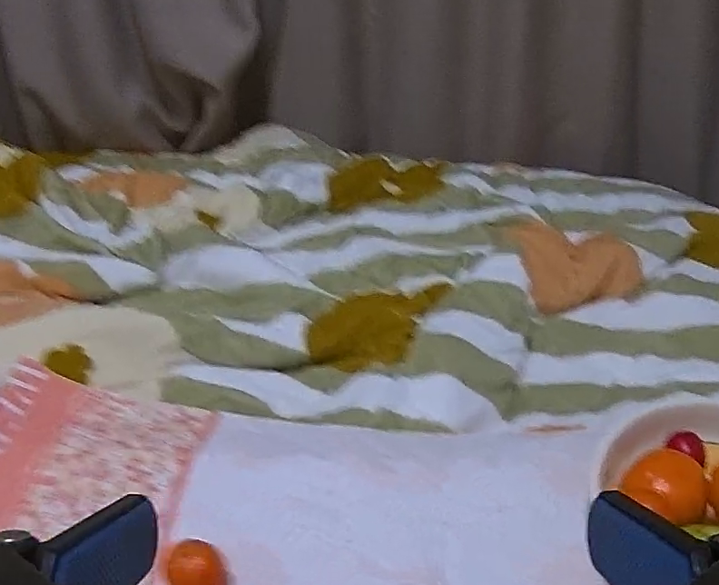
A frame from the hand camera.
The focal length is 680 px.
**Question:** Give me the range from the camera to the spot at 86,45. Roughly is fine.
**Answer:** About 1.28 meters.

**Question:** So how far away from us is the spot at 346,256 in this picture? Roughly is fine.
**Answer:** About 1.04 meters.

**Question:** Say which is nearer to the lens: the spot at 358,114 or the spot at 531,316.
**Answer:** The spot at 531,316.

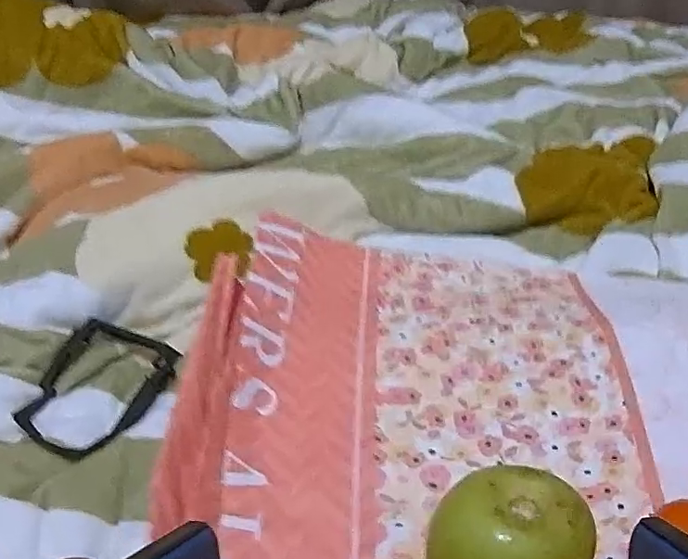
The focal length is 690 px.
**Question:** Give me the range from the camera to the spot at 270,149. Roughly is fine.
**Answer:** About 0.82 meters.

**Question:** So how far away from us is the spot at 91,387 in this picture? Roughly is fine.
**Answer:** About 0.57 meters.

**Question:** Say which is nearer to the lens: the spot at 503,430 or the spot at 675,197.
**Answer:** The spot at 503,430.

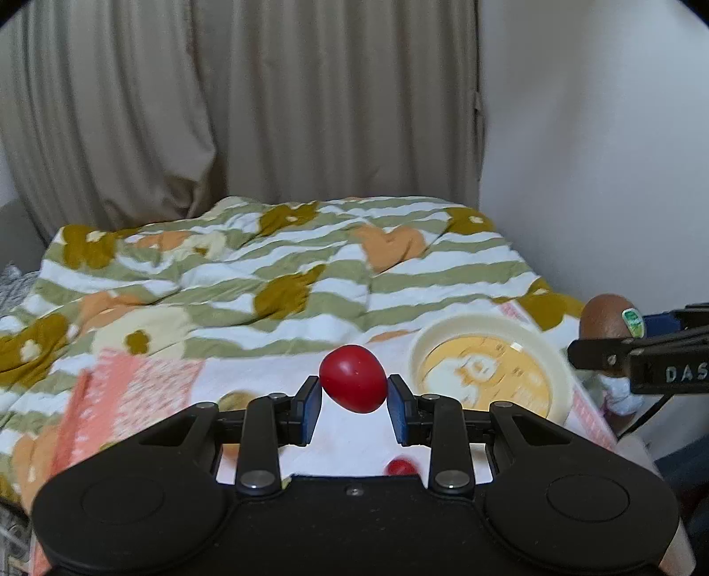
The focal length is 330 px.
**Question:** Give me the range from the camera to the spot at 531,336. Roughly is fine.
**Answer:** About 0.38 meters.

**Question:** So how far away from us is the spot at 623,188 in this picture? Roughly is fine.
**Answer:** About 0.59 meters.

**Question:** Say which is nearer to the lens: the spot at 341,62 or the spot at 362,297.
**Answer:** The spot at 362,297.

